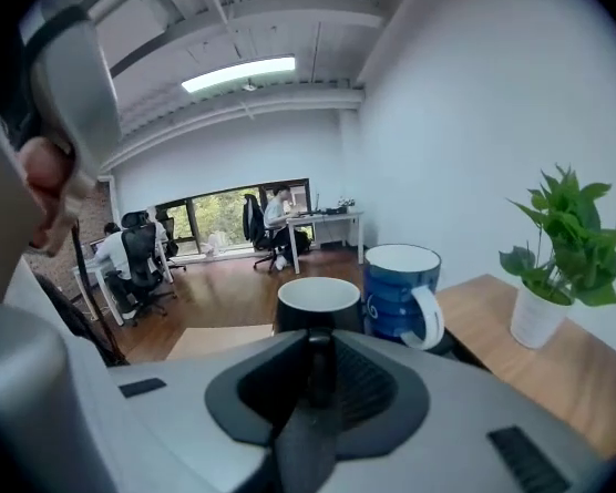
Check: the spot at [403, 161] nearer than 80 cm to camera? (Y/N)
N
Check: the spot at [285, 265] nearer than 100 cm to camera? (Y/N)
N
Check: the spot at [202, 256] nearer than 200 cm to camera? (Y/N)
N
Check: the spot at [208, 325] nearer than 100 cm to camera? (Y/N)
N
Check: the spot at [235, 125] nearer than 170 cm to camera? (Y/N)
N
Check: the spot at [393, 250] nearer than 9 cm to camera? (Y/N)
N
